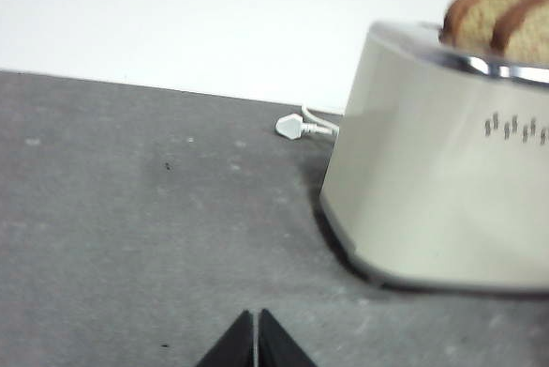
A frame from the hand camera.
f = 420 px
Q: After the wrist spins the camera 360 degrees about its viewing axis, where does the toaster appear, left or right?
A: right
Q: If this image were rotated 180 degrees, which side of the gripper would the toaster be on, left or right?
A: left
